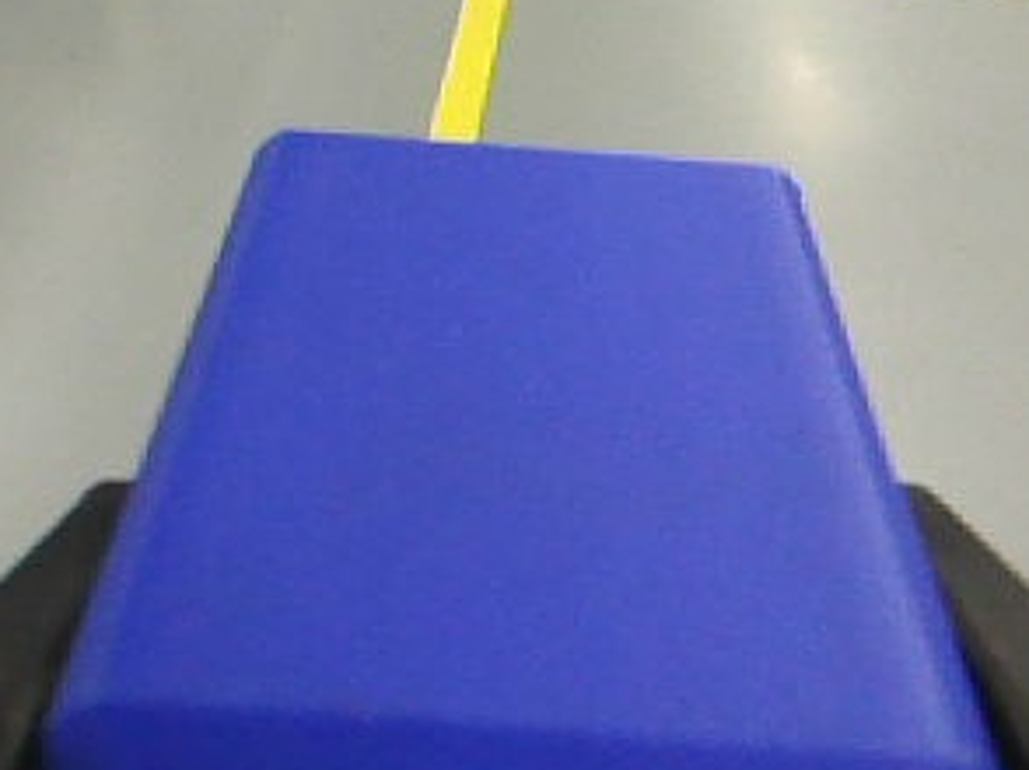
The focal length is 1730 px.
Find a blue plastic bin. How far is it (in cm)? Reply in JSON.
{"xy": [512, 722], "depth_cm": 8.5}
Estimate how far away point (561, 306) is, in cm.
12.0
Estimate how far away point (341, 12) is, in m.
2.23
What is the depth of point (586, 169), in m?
0.16
